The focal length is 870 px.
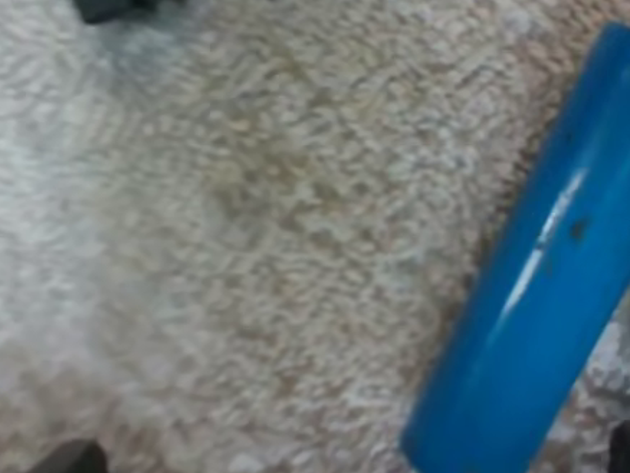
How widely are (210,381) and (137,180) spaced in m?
0.033

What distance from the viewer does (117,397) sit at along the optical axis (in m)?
0.135

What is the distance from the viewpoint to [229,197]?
0.413ft

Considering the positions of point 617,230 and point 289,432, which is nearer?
point 617,230

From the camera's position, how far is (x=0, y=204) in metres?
0.127

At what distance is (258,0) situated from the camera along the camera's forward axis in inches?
4.67

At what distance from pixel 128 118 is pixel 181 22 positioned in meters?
0.015

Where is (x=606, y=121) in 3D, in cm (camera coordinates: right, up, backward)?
(3.6, 1.4, -10.8)

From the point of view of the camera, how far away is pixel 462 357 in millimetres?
119

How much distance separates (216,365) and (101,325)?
0.060ft

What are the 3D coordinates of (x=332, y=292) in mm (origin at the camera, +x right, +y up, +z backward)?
(3, -8, -129)

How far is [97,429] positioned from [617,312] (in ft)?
0.264

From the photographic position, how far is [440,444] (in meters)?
0.120

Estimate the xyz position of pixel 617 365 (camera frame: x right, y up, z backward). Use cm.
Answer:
(4.5, -1.9, -13.1)

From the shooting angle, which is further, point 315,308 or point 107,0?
point 315,308

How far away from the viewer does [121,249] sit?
12.9 centimetres

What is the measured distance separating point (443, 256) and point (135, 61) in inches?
2.03

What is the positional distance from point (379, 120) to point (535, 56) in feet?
0.075

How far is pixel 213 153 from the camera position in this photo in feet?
0.408

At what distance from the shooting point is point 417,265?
5.02 inches
